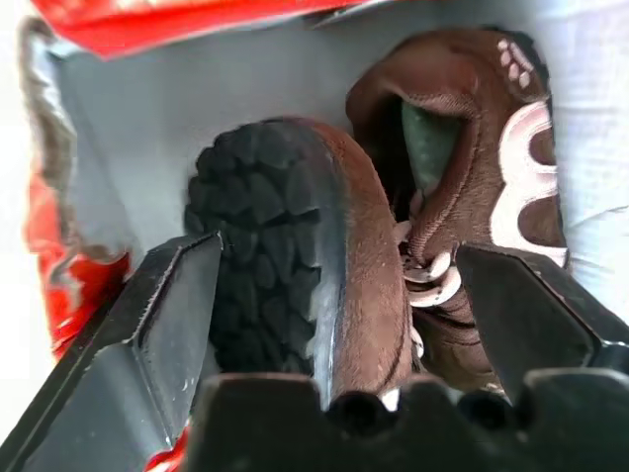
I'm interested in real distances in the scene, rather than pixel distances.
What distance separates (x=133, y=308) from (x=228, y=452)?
3.1cm

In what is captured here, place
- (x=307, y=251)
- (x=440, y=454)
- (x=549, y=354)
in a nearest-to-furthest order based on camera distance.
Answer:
(x=440, y=454), (x=549, y=354), (x=307, y=251)

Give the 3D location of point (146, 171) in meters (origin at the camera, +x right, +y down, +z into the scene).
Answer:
(-0.051, -0.020, 0.117)

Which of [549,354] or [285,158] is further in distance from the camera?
[285,158]

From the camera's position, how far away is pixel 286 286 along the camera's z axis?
10.2 centimetres

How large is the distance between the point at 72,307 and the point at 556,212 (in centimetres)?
15.3

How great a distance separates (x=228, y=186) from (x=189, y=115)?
27 millimetres

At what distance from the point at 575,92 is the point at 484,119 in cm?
3.6

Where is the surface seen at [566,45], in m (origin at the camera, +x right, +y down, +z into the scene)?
(0.085, -0.064, 0.131)

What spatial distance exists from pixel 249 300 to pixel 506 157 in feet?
0.312

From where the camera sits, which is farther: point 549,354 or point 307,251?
point 307,251

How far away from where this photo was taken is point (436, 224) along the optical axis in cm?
13.0

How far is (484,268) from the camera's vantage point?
92 mm

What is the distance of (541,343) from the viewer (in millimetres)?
72

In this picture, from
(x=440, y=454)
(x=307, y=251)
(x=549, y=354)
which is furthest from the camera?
(x=307, y=251)

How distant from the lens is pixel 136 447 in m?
0.063

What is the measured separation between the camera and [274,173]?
0.108 m

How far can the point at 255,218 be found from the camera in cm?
10.9

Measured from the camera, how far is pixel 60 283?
0.069 m

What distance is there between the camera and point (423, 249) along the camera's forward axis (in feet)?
0.433

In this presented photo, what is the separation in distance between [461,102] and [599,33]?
0.049 meters

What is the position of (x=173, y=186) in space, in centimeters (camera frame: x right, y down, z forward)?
(-4.5, -1.6, 12.2)

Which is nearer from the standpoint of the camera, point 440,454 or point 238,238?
point 440,454
